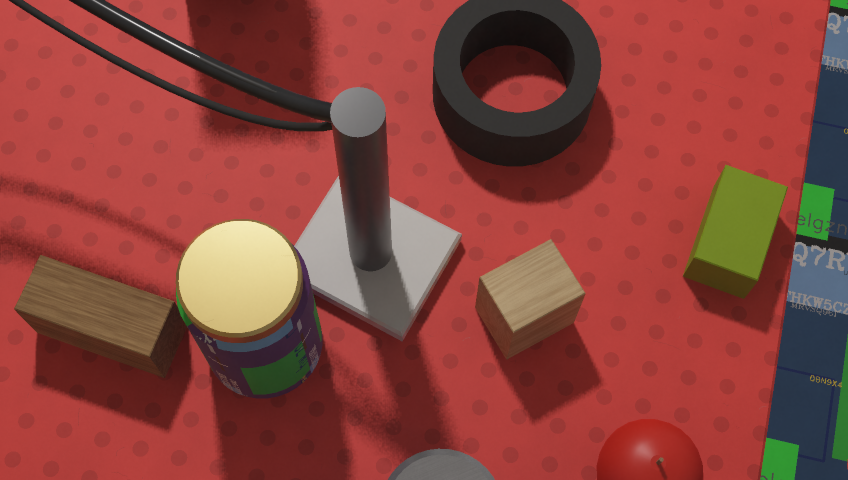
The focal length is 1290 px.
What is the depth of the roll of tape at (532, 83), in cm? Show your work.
True span ≈ 10.7 cm
Edges: (433, 83), (597, 83)
Apparent span = 597 − 433 = 164 px
Distance from the camera = focal length × true span ÷ apparent span = 1290 × 10.7 ÷ 164 = 84.2 cm
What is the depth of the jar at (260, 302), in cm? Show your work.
True span ≈ 7.2 cm
Edges: (195, 340), (308, 275)
Apparent span = √((308 − 195)² + (340 − 275)²) = 130 px
Distance from the camera = focal length × true span ÷ apparent span = 1290 × 7.2 ÷ 130 = 71.4 cm
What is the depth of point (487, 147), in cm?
85.5
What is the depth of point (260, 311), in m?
0.70
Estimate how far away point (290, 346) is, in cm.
73.6
